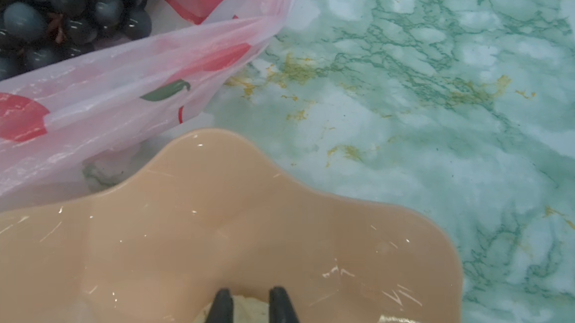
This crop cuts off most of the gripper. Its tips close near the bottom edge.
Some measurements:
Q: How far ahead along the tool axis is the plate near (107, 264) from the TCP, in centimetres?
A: Roughly 4.4 cm ahead of the tips.
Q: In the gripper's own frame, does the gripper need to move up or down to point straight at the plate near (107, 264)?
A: Go down.
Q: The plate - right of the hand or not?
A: No.
